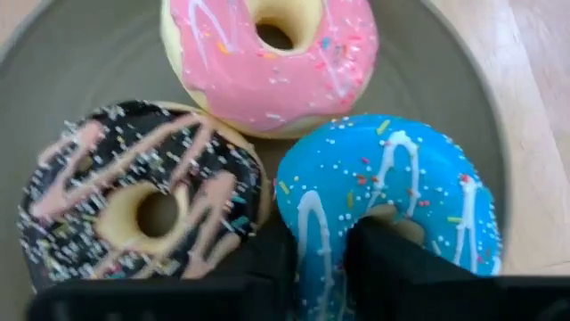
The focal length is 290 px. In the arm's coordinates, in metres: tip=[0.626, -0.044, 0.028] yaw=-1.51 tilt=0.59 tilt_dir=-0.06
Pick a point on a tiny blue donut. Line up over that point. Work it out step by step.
Tiny blue donut: pixel (375, 160)
Where the gripper would land: (313, 213)
Gap right in the image ≈ 0.011 m
Gap up in the image ≈ 0.011 m
Image right, in the arm's axes = (cos(yaw), sin(yaw)) = (cos(-1.51), sin(-1.51)) = (0.061, -0.998)
Image up, in the arm's axes = (-sin(yaw), cos(yaw)) = (0.998, 0.061)
Move = gap right × image right + gap up × image up = 0.011 × (0.061, -0.998) + 0.011 × (0.998, 0.061) = (0.012, -0.010) m
Goal = tip + move = (0.626, -0.044) + (0.012, -0.010) = (0.638, -0.054) m
Length of the move = √(0.012² + (-0.010)²) = 0.016 m
Lined up before moving (within 0.02 m)? 0.016 < 0.02, so yes
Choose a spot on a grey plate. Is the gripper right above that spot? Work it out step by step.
Grey plate: pixel (84, 62)
Where the gripper would land: (313, 213)
Gap right in the image ≈ -0.088 m
Gap up in the image ≈ 0.055 m
Image right, in the arm's axes = (cos(yaw), sin(yaw)) = (cos(-1.51), sin(-1.51)) = (0.061, -0.998)
Image up, in the arm's axes = (-sin(yaw), cos(yaw)) = (0.998, 0.061)
Move = gap right × image right + gap up × image up = -0.088 × (0.061, -0.998) + 0.055 × (0.998, 0.061) = (0.050, 0.091) m
Goal = tip + move = (0.626, -0.044) + (0.050, 0.091) = (0.676, 0.047) m
Length of the move = √(0.050² + 0.091²) = 0.104 m
Lined up (within 0.02 m)? 0.104 ≥ 0.02, so no
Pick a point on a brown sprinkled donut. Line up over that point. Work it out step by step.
Brown sprinkled donut: pixel (145, 148)
Where the gripper would land: (313, 213)
Gap right in the image ≈ -0.055 m
Gap up in the image ≈ 0.017 m
Image right, in the arm's axes = (cos(yaw), sin(yaw)) = (cos(-1.51), sin(-1.51)) = (0.061, -0.998)
Image up, in the arm's axes = (-sin(yaw), cos(yaw)) = (0.998, 0.061)
Move = gap right × image right + gap up × image up = -0.055 × (0.061, -0.998) + 0.017 × (0.998, 0.061) = (0.014, 0.056) m
Goal = tip + move = (0.626, -0.044) + (0.014, 0.056) = (0.640, 0.012) m
Length of the move = √(0.014² + 0.056²) = 0.058 m
Lined up before moving (within 0.02 m)? 0.058 ≥ 0.02, so no
